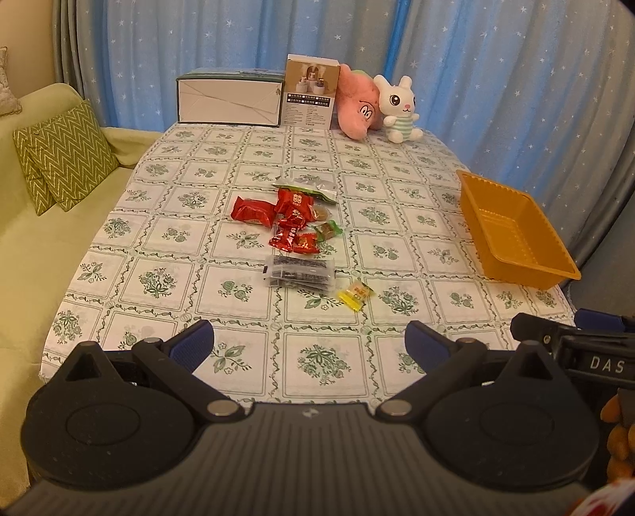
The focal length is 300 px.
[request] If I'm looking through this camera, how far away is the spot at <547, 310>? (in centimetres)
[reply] 37.5
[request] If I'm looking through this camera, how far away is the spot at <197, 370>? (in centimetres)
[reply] 26.2
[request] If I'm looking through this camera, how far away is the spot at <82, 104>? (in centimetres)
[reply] 88.9
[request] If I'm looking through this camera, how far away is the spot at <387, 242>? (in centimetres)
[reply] 44.3
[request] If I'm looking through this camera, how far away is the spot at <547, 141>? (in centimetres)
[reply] 83.5
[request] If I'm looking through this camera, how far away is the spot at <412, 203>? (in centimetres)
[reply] 53.4
